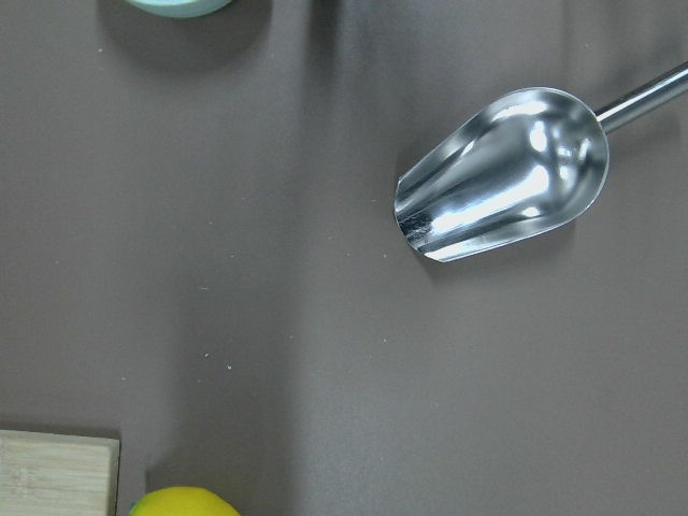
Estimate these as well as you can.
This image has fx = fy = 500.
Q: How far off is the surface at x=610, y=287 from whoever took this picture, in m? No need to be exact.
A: ~0.38 m
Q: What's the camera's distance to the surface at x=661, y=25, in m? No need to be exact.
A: ~0.38 m
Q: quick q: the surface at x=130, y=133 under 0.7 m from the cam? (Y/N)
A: Y
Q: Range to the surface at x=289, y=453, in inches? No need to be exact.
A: ~15 in
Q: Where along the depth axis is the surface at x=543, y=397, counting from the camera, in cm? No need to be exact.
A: ~37 cm
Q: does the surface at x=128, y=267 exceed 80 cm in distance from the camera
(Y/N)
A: N
